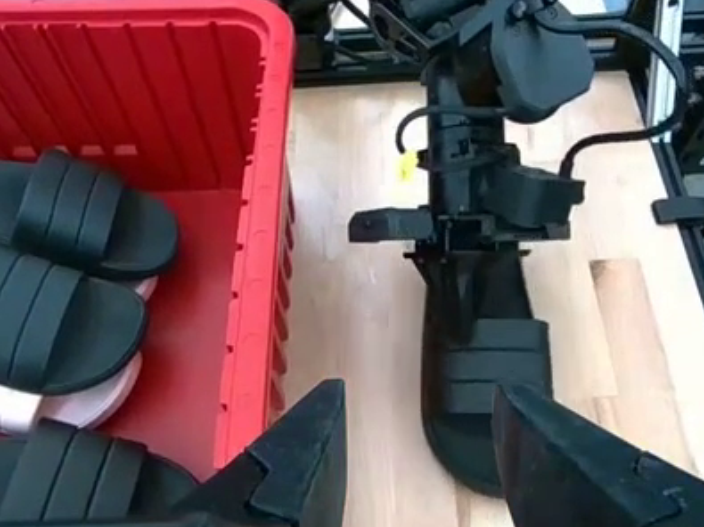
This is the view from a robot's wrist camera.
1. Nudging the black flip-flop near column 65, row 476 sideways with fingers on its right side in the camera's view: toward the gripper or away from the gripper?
away from the gripper
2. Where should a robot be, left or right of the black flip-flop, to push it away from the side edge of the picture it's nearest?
left
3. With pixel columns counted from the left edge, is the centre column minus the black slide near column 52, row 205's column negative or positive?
positive
